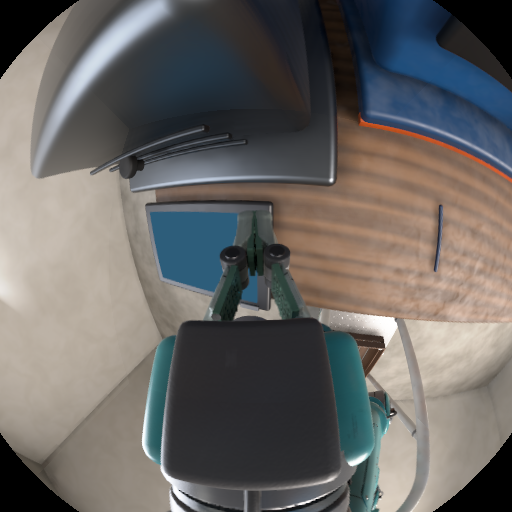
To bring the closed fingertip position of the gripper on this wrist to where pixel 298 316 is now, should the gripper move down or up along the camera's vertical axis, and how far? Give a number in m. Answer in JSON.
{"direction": "down", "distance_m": 0.043}

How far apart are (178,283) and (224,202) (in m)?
0.298

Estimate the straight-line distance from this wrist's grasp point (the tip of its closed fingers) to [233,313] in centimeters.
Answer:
6.2

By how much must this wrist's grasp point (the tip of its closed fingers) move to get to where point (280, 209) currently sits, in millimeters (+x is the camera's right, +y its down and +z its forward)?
(48, -74, 217)

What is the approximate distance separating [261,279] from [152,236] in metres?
0.346

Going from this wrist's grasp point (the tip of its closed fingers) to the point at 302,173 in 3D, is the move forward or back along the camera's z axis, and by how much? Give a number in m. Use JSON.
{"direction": "forward", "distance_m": 0.131}

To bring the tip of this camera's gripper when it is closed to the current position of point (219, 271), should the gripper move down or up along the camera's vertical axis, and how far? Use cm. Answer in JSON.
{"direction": "down", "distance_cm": 5.3}

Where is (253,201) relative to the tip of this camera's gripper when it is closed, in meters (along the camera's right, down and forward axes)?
(-0.004, -0.089, 0.216)

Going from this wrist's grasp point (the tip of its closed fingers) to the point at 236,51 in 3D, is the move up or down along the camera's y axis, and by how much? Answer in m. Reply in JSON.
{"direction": "up", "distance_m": 0.086}

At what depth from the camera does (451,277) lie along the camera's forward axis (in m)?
0.252

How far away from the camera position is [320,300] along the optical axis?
397 mm

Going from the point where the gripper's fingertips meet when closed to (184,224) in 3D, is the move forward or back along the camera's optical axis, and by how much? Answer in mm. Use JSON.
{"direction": "forward", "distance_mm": 290}

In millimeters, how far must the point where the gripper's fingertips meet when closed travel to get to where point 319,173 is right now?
191

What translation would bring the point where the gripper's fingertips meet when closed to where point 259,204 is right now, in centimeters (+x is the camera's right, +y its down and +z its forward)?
(0.7, -8.2, 21.1)

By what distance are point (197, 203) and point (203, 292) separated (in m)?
0.241

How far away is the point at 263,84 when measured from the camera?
0.301 ft

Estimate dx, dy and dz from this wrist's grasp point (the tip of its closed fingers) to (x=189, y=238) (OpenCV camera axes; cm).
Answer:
(-16.1, -2.7, 30.0)

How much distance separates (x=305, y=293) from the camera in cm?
40.4

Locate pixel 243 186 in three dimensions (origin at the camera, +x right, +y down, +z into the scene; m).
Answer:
(-0.025, -0.140, 0.361)

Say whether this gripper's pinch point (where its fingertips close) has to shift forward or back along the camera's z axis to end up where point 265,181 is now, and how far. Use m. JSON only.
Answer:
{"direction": "forward", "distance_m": 0.163}
